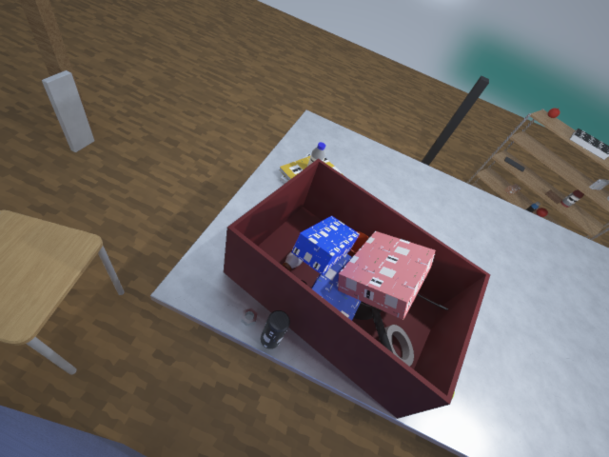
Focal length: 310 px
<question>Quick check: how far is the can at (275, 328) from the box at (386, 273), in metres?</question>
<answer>About 0.300 m.</answer>
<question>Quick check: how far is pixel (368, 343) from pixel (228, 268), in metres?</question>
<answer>About 0.426 m.</answer>
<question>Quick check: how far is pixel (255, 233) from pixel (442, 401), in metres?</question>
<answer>About 0.599 m.</answer>
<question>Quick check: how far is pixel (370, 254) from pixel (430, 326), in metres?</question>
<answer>About 0.344 m.</answer>
